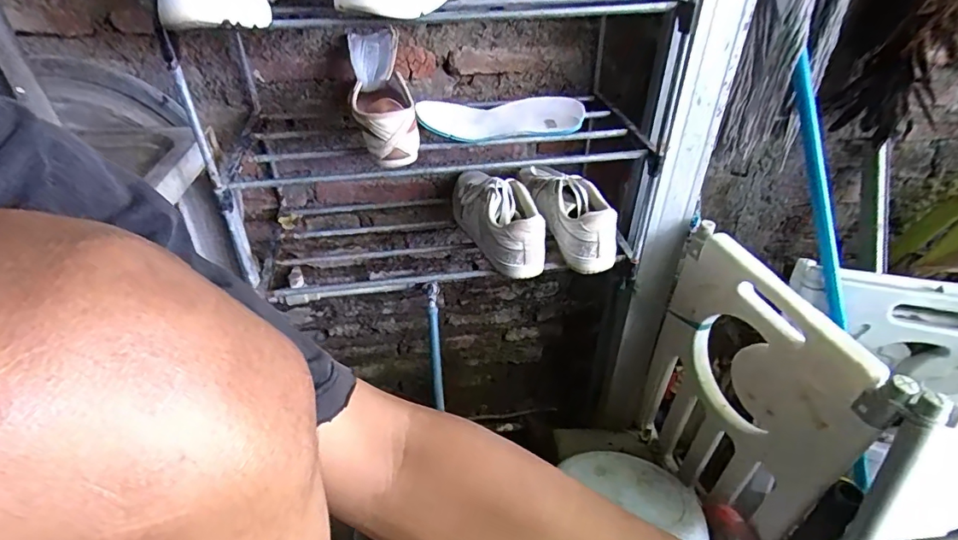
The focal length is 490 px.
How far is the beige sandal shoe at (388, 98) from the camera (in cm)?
67.4
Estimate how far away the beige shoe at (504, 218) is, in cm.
76.3
